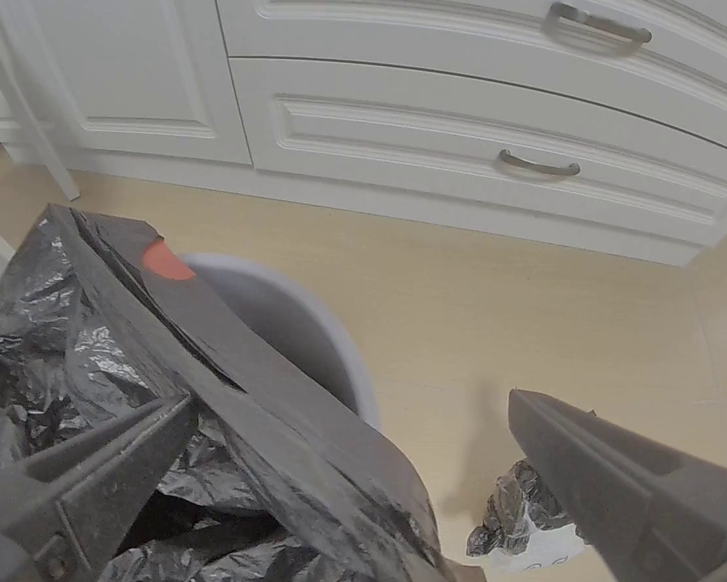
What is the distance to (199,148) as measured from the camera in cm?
46.2

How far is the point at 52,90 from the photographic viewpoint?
1.242 feet

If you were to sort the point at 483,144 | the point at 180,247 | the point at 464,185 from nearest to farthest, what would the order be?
1. the point at 483,144
2. the point at 464,185
3. the point at 180,247

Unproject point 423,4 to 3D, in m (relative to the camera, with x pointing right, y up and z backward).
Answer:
(0.061, 0.265, -0.247)

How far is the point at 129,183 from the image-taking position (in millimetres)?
567

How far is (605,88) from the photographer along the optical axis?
10.89 inches

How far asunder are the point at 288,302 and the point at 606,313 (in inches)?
19.66

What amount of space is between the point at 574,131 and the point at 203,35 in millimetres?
455

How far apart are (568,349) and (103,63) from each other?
0.784 m

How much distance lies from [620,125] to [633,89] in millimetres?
48

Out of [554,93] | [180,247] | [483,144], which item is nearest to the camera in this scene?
[554,93]

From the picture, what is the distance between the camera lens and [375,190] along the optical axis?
0.492 meters

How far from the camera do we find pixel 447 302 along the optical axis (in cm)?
47.6

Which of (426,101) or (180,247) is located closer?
(426,101)

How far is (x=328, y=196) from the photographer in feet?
1.709

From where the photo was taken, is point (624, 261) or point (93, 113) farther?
point (624, 261)

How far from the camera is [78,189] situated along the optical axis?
1.801 ft

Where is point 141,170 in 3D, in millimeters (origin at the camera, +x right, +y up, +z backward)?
(-429, 218, -544)

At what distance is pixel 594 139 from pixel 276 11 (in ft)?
1.291

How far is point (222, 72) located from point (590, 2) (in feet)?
1.362

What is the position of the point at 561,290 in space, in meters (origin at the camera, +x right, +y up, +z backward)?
(0.306, -0.007, -0.488)

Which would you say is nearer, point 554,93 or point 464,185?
point 554,93

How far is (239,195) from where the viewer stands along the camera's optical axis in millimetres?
559
